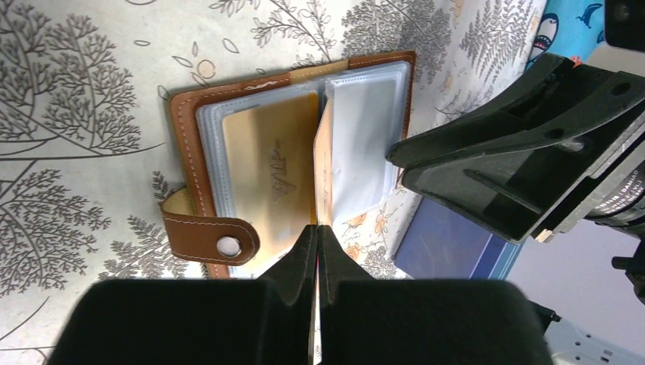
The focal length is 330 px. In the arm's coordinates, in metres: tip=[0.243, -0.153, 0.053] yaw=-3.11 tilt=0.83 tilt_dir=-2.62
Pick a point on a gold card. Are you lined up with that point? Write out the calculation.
Gold card: at (269, 131)
Going straight down, the gripper lands at: (275, 199)
Offset right in the picture ≈ -0.001 m
Offset up in the picture ≈ 0.037 m
Picture right, in the arm's axes = (cos(yaw), sin(yaw)) = (cos(-3.11), sin(-3.11)) = (-1.000, -0.032)
Picture up, in the arm's axes = (-sin(yaw), cos(yaw)) = (0.032, -1.000)
Move = offset right * picture right + offset up * picture up = -0.001 * (-1.000, -0.032) + 0.037 * (0.032, -1.000) = (0.002, -0.037) m
Target = tip + move = (0.243, -0.153) + (0.002, -0.037) = (0.245, -0.190) m
Distance to move = sqrt(0.002^2 + (-0.037)^2) = 0.037 m
Lined up (within 0.02 m)? 0.037 >= 0.02, so no
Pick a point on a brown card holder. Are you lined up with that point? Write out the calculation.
Brown card holder: at (195, 227)
Going straight down, the gripper lands at: (275, 199)
Offset right in the picture ≈ -0.048 m
Offset up in the picture ≈ 0.014 m (as if seen from straight overhead; perspective puts the point's pixel below the landing spot)
Picture right, in the arm's axes = (cos(yaw), sin(yaw)) = (cos(-3.11), sin(-3.11)) = (-1.000, -0.032)
Picture up, in the arm's axes = (-sin(yaw), cos(yaw)) = (0.032, -1.000)
Move = offset right * picture right + offset up * picture up = -0.048 * (-1.000, -0.032) + 0.014 * (0.032, -1.000) = (0.048, -0.012) m
Target = tip + move = (0.243, -0.153) + (0.048, -0.012) = (0.291, -0.165) m
Distance to move = sqrt(0.048^2 + (-0.012)^2) = 0.049 m
Lined up (within 0.02 m)? 0.049 >= 0.02, so no
